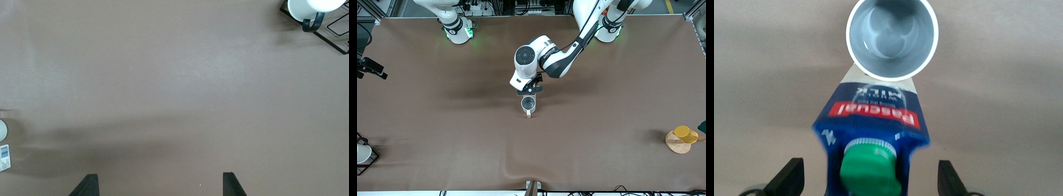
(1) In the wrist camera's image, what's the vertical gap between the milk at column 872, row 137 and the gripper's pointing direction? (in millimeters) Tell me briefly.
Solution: A correction of 35mm up.
